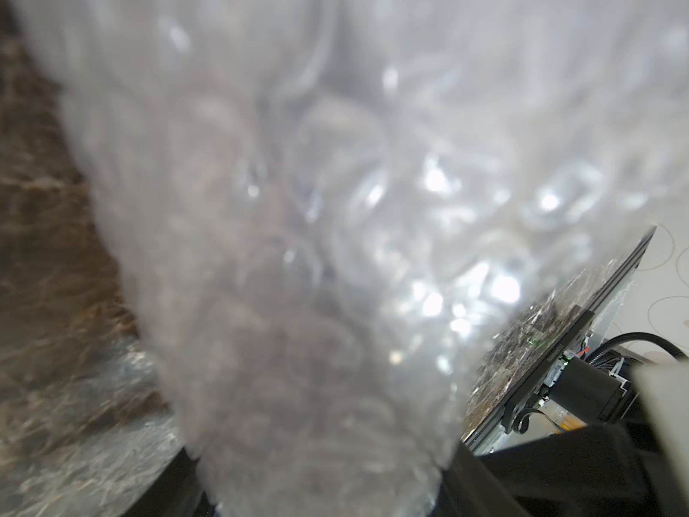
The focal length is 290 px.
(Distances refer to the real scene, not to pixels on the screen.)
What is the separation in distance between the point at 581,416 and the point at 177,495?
0.469m

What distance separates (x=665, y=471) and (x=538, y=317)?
9.25 inches

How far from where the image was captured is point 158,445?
0.092m

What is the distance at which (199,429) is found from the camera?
0.064m

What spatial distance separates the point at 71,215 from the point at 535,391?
0.479 metres

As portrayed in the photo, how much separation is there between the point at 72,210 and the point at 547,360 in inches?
18.88

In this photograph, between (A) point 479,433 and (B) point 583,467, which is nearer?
(B) point 583,467

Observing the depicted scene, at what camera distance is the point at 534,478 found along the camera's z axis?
106 mm

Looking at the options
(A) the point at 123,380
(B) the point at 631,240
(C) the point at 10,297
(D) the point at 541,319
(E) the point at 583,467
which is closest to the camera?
(C) the point at 10,297

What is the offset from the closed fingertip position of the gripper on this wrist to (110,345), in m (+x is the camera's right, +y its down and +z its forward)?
(-0.054, -0.029, -0.023)

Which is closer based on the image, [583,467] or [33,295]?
[33,295]

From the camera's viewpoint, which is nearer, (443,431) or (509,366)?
(443,431)

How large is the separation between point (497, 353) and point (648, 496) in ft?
0.619

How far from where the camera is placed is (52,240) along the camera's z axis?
5.7 centimetres

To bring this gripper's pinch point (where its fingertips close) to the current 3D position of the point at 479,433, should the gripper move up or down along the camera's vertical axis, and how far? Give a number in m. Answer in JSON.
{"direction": "down", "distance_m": 0.141}

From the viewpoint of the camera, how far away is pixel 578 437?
0.351ft

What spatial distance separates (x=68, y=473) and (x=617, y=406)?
495 millimetres

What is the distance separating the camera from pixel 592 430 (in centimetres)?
10.7

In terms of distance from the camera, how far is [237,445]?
0.061m

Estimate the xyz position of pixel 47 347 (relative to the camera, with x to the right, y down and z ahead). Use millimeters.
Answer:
(-70, 20, 63)

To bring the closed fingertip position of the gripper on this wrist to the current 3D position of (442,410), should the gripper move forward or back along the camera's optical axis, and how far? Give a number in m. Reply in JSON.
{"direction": "back", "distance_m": 0.022}

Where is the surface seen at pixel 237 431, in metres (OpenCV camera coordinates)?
(-0.023, 0.035, 0.060)

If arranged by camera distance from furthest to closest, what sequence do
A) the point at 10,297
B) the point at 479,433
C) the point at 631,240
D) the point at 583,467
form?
the point at 631,240, the point at 479,433, the point at 583,467, the point at 10,297

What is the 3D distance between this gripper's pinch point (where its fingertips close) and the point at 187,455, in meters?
0.041

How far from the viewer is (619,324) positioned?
64.0 centimetres

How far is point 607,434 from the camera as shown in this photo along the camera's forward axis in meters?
0.104

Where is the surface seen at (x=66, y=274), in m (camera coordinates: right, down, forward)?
(-0.063, 0.003, 0.061)
